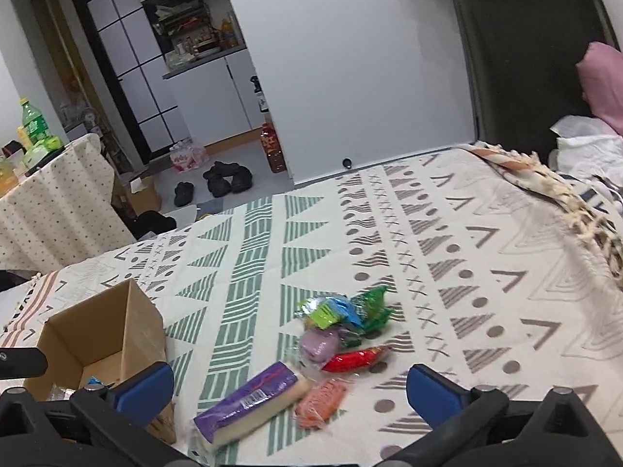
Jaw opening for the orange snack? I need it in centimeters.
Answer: Approximately 3.0cm
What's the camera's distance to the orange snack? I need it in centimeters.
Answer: Approximately 31.1cm
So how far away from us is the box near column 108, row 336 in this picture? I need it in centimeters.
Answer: Approximately 45.8cm
